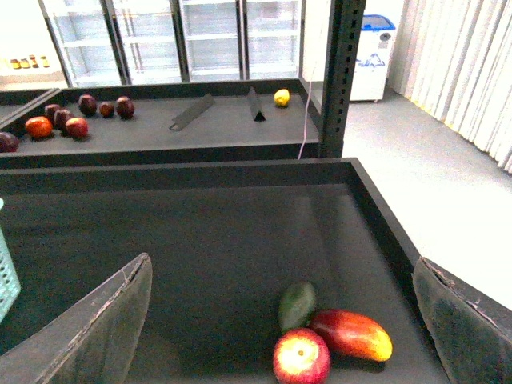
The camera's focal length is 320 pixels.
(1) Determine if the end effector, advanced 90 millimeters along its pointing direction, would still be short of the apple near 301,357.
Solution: Yes.
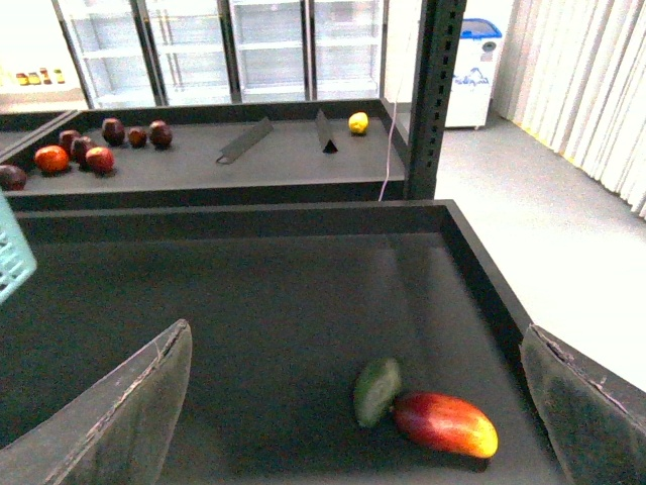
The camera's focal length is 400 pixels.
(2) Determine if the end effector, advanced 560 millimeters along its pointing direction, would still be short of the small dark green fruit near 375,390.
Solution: No.
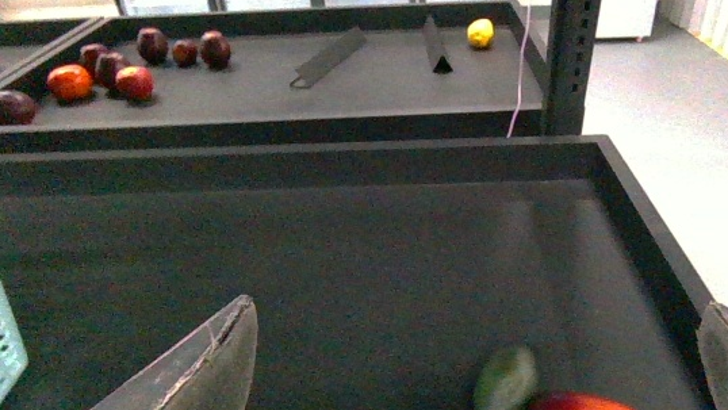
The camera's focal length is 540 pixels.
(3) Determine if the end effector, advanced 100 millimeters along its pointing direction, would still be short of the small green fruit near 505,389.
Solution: Yes.
